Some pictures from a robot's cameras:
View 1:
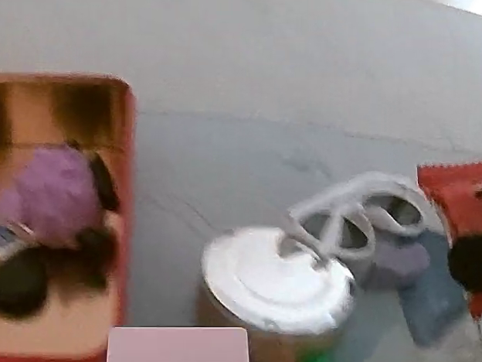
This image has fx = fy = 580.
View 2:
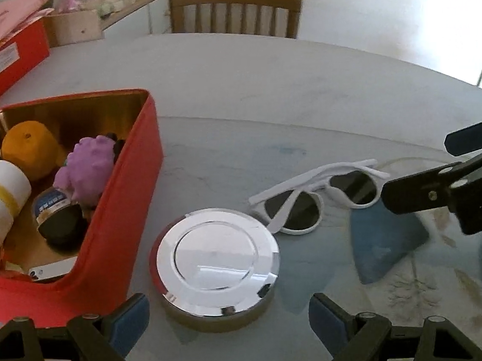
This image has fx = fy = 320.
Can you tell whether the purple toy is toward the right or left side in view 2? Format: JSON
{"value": "left"}
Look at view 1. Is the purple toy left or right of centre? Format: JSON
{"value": "left"}
